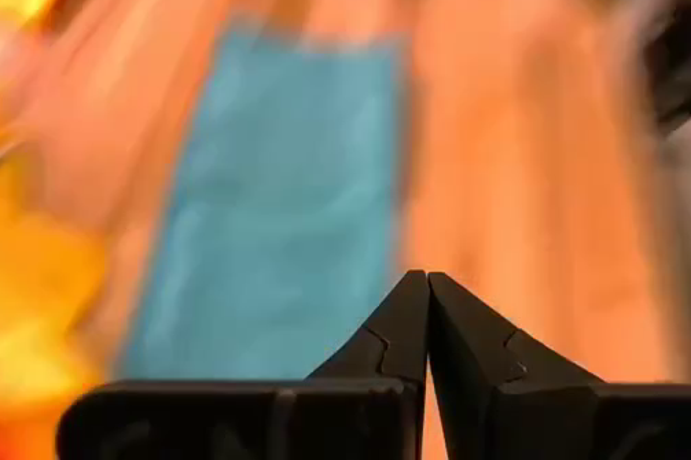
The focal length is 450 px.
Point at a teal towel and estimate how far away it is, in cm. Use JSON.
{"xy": [282, 199], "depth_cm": 29.6}
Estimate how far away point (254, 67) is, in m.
0.34
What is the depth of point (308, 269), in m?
0.28
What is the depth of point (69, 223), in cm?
26.5
